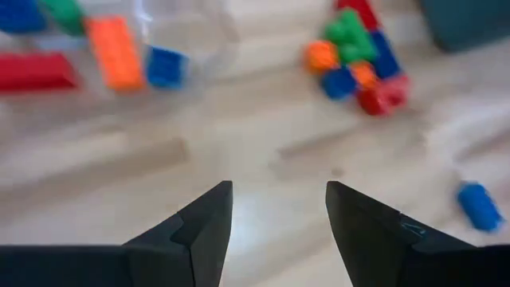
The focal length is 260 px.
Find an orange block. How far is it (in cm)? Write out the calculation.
Position in the image: (112, 42)
Edges: (103, 17), (129, 89)
Size in the image = sqrt((129 - 103)^2 + (89 - 17)^2) = 77 px
Actual size: about 6.8 cm
Depth = focal length * actual size / size in the image = 260 * 6.8 / 77 = 23.0 cm
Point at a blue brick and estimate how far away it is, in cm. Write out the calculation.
Position in the image: (386, 67)
Edges: (370, 32), (390, 76)
Size in the image = sqrt((390 - 370)^2 + (76 - 32)^2) = 48 px
Actual size: about 6.2 cm
Depth = focal length * actual size / size in the image = 260 * 6.2 / 48 = 33.6 cm
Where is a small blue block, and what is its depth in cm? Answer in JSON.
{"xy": [476, 203], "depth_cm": 35.5}
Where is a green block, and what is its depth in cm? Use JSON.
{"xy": [69, 17], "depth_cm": 21.5}
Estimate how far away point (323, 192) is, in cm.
30.7
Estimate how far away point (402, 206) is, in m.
0.339
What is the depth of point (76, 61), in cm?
24.2
